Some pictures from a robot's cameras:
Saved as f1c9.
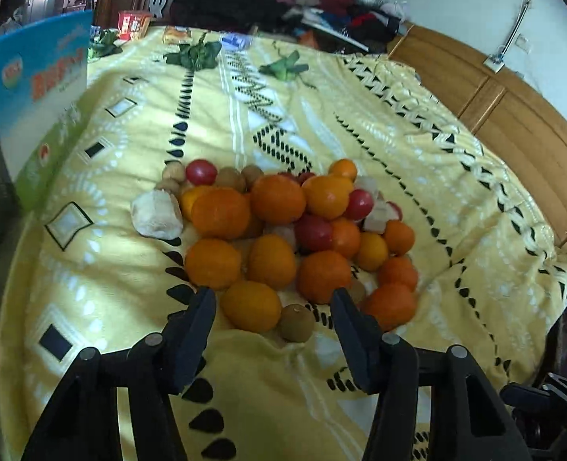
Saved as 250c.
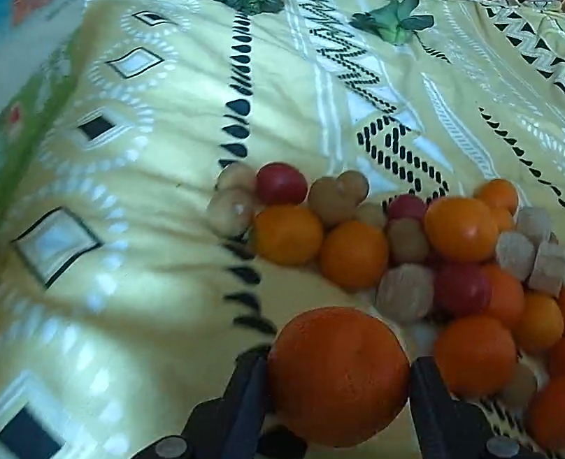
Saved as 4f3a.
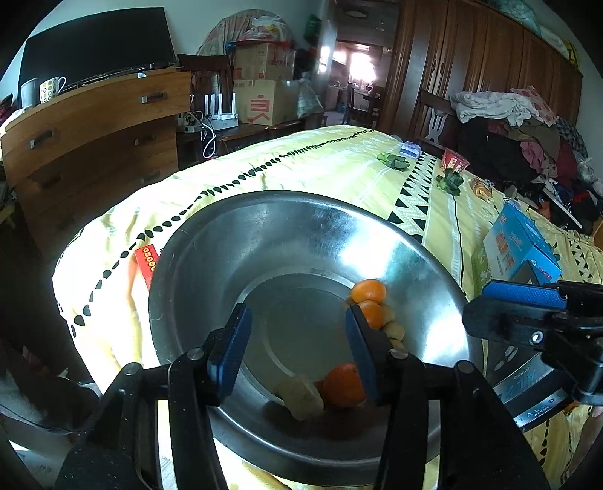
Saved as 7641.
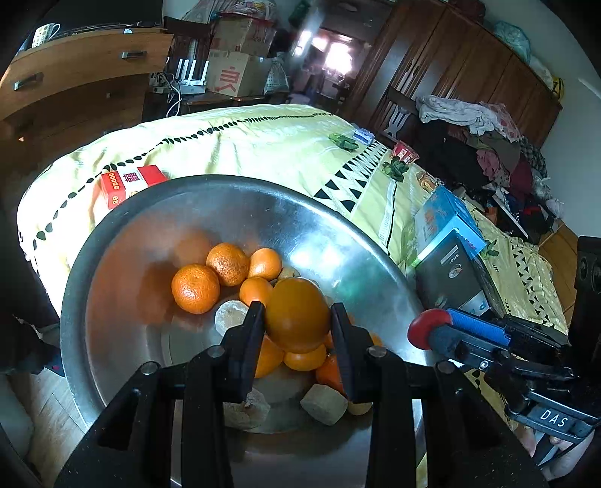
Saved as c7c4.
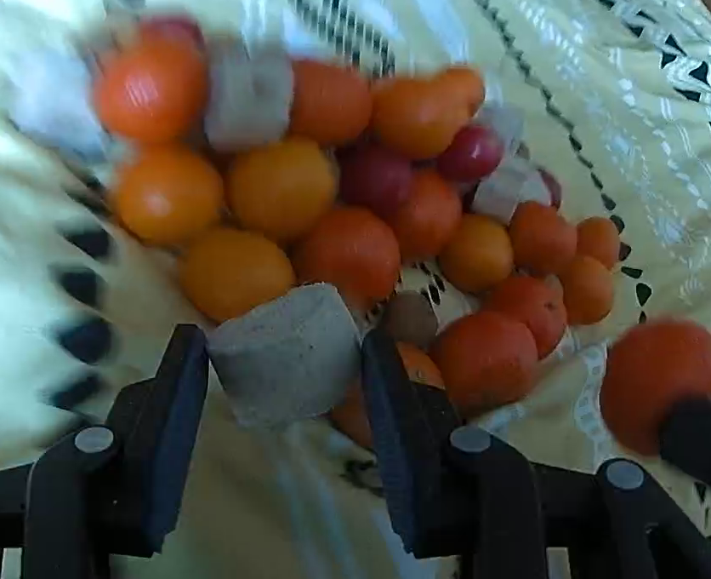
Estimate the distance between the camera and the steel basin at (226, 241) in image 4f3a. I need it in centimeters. Around 21.5cm
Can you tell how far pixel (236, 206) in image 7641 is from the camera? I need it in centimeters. Around 21.6cm
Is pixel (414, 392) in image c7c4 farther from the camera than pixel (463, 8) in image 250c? Nope
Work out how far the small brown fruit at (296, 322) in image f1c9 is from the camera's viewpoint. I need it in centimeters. Around 15.5cm
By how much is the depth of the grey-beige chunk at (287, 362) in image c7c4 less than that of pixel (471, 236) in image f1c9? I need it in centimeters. 20.2cm
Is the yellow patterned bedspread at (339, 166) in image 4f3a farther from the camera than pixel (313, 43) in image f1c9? Nope
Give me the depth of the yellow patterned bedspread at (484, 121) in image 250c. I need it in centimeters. Around 45.8cm
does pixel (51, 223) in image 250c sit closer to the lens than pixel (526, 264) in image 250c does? Yep
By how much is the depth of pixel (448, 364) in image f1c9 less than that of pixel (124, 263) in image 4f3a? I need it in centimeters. 15.9cm
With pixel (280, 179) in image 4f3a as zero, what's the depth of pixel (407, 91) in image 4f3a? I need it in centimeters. Around 101.4cm
